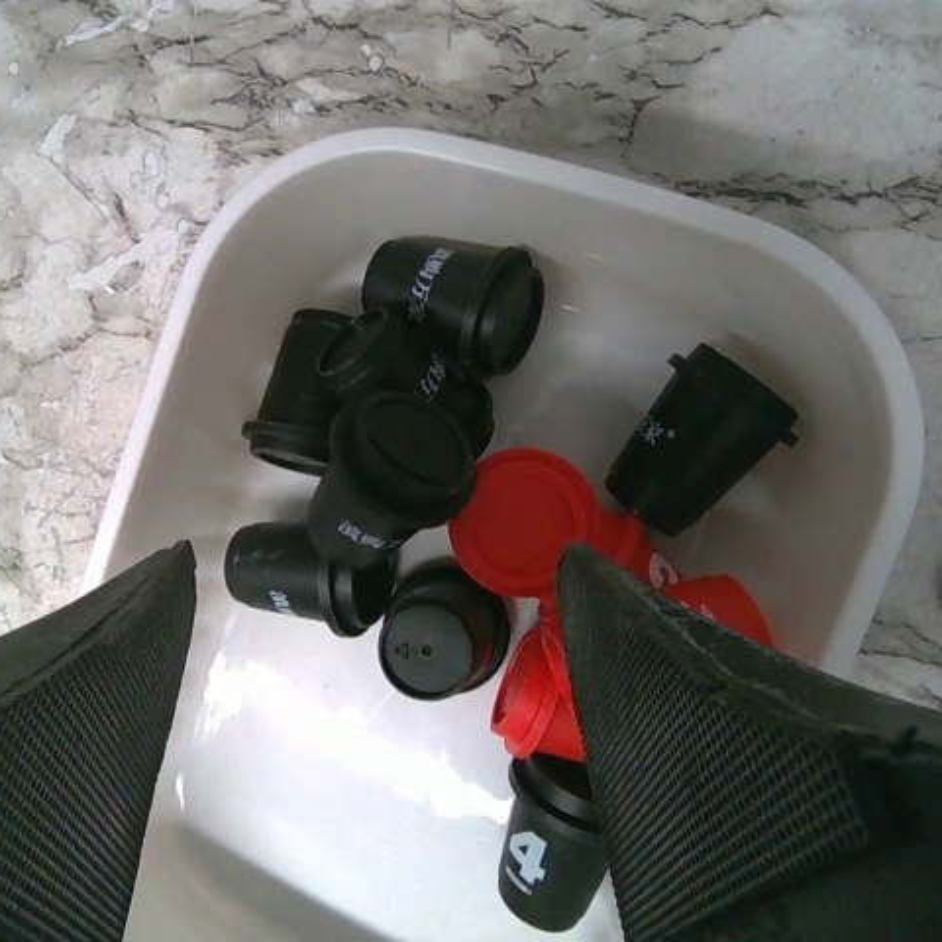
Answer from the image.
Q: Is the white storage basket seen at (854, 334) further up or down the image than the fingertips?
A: Up
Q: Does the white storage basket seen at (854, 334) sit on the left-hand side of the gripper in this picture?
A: Nope
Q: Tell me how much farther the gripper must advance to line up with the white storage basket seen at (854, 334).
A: 34 millimetres
